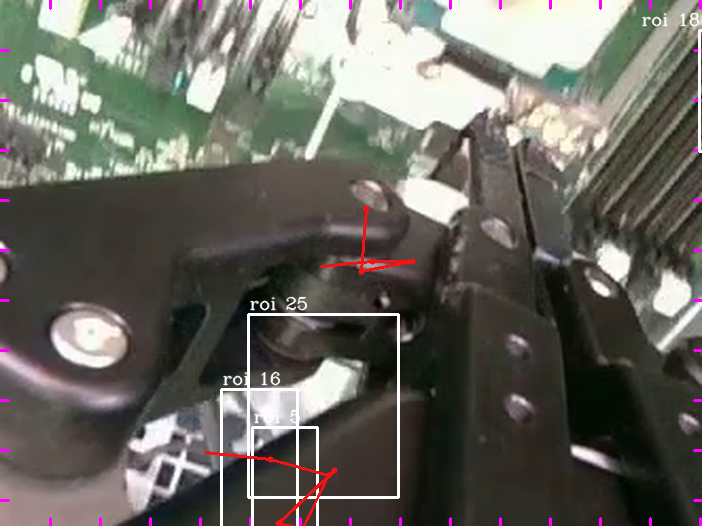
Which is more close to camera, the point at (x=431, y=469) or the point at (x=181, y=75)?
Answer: point at (x=431, y=469)
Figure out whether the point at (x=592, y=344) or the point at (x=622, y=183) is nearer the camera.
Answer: point at (x=592, y=344)
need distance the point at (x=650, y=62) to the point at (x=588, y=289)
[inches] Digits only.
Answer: 4.0
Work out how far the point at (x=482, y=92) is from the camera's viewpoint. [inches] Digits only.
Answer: 8.1
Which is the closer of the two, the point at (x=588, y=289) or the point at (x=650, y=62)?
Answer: point at (x=588, y=289)
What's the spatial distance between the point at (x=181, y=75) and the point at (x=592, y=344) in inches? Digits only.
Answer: 5.1
